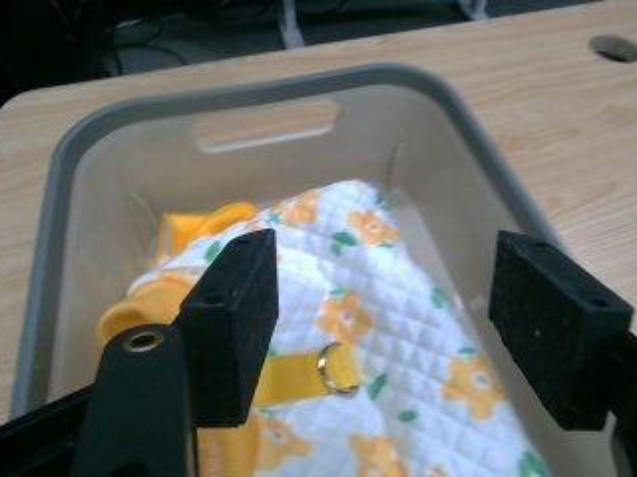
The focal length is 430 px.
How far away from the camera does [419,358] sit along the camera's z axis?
0.191 m

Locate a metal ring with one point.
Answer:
[335, 366]

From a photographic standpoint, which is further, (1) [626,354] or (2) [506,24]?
(2) [506,24]

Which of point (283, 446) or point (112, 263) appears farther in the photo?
point (112, 263)

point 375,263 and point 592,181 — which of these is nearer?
point 375,263

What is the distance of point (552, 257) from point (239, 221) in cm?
17.8

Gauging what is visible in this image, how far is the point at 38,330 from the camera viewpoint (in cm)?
14.7

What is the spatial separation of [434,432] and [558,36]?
0.415 m

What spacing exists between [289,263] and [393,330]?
64mm

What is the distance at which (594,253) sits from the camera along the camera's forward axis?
264 millimetres

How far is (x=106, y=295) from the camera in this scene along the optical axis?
20.3 cm

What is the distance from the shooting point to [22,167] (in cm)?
32.0

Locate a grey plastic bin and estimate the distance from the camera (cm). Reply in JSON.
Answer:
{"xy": [480, 130], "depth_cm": 20.3}

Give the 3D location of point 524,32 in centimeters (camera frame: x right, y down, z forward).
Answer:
(20.7, -20.7, 41.9)

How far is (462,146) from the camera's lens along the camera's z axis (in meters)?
0.214

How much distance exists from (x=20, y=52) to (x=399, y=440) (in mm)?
1421

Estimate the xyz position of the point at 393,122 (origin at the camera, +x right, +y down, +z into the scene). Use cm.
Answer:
(4.5, -7.0, 25.6)

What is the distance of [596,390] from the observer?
0.233 ft

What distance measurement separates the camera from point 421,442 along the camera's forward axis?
0.176m
